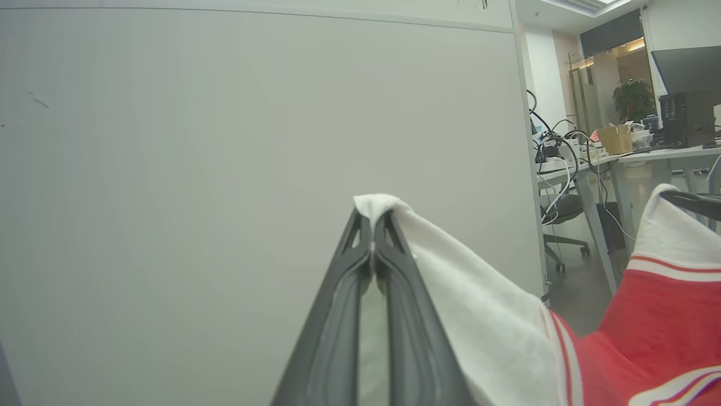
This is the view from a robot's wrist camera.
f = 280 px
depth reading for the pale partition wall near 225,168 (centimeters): 48.3
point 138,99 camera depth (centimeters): 43.5
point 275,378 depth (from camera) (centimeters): 51.9
